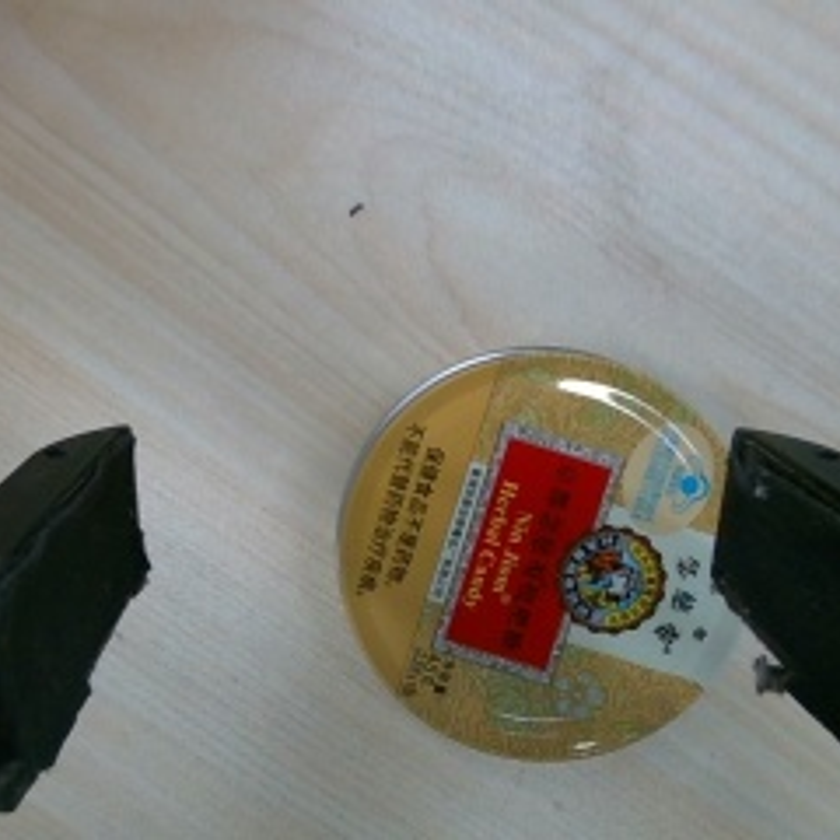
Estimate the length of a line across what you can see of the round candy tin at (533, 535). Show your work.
Physical size ≈ 7.0 cm
Endpoints: (519, 350), (551, 759)
Apparent size = sqrt((551 - 519)^2 + (759 - 350)^2) = 410 px
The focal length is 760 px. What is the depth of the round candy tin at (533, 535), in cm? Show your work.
Distance = focal length * physical size / apparent size = 760 * 7.0 / 410 = 13.0 cm
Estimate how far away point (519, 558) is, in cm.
12.8
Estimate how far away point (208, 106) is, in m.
0.150
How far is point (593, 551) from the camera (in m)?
0.128
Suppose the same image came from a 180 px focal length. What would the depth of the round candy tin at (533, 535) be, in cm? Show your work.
Distance = focal length * physical size / apparent size = 180 * 7.0 / 410 = 3.1 cm
